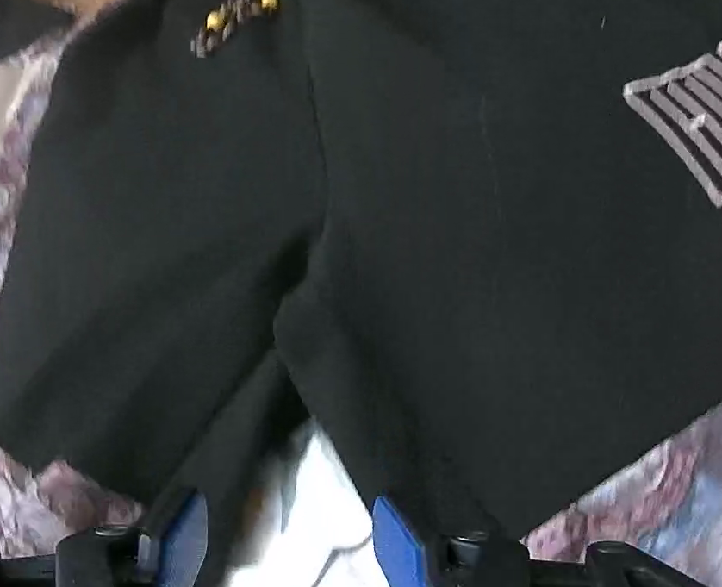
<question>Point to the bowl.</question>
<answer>I don't see any bowl in this image.</answer>
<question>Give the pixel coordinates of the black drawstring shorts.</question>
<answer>(438, 217)</answer>
